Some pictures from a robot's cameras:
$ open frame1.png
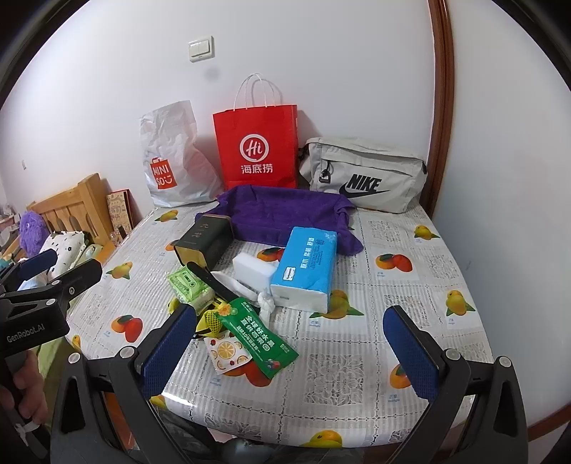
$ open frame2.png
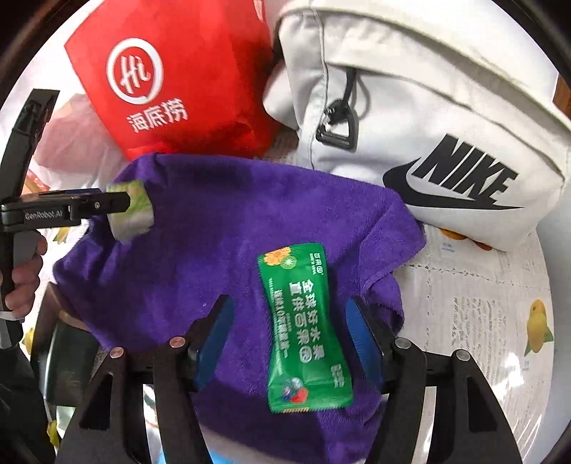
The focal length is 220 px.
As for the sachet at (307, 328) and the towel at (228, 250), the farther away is the towel.
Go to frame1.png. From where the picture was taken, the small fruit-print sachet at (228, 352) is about 11.3 inches away.
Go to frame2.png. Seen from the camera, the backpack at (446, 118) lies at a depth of 4.1 inches.
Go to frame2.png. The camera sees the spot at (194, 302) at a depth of 6.7 inches.
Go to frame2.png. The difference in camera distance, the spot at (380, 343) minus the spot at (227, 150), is -6.2 inches.
